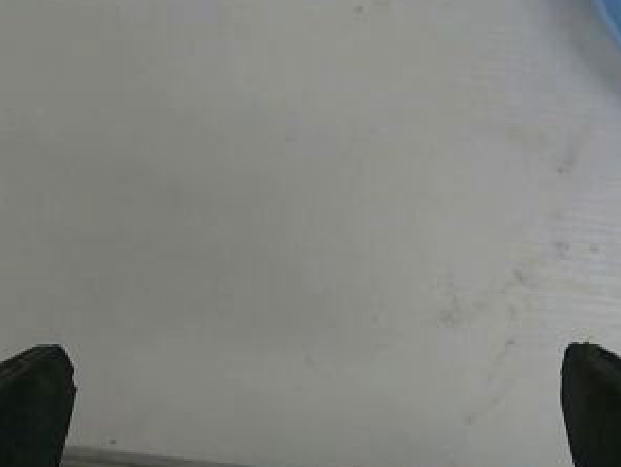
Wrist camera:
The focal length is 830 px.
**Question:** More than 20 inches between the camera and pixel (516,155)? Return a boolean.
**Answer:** false

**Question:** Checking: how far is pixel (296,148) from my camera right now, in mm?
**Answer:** The z-distance from the camera to pixel (296,148) is 323 millimeters.

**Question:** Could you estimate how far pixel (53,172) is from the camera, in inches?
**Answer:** The estimated depth of pixel (53,172) from the camera is 13.4 inches.

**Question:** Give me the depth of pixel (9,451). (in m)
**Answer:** Pixel (9,451) is at a depth of 0.122 meters.

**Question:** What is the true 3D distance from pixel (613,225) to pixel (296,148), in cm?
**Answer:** The real-world distance between pixel (613,225) and pixel (296,148) is approximately 12.7 centimeters.

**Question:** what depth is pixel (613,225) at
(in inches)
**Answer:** The distance from the camera to pixel (613,225) is 12.5 inches.

